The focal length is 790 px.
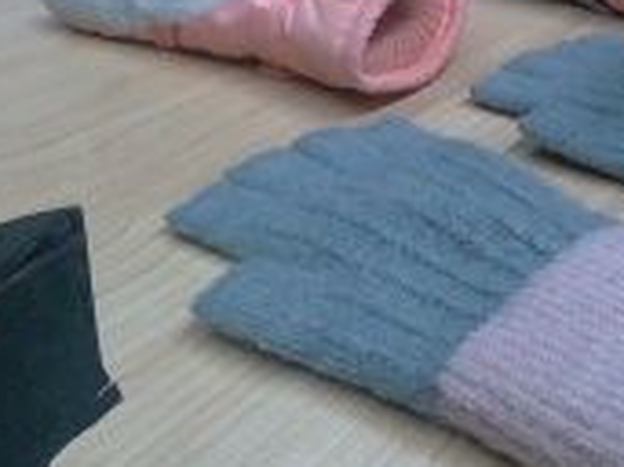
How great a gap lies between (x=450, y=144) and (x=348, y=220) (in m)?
0.057

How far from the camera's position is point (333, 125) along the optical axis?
0.952 feet

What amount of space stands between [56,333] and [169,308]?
0.388 feet

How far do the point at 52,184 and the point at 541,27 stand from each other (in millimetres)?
238

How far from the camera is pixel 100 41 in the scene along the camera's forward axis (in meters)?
0.365

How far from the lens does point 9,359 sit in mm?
82

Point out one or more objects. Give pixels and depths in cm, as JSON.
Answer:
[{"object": "pink cuff", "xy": [618, 355], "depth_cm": 15.8}]

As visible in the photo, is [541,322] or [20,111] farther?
[20,111]

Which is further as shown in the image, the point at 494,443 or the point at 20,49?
the point at 20,49

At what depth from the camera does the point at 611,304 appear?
0.566ft

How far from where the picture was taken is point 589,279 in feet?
0.595

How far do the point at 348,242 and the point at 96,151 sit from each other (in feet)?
0.373

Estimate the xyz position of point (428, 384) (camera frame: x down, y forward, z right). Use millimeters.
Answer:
(32, 165, 25)

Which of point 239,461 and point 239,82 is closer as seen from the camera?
point 239,461

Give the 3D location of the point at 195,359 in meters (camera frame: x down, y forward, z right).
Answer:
(0.030, 0.192, -0.027)

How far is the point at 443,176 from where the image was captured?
0.769 feet

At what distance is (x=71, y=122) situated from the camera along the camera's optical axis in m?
0.298

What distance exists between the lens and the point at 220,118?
0.980 ft
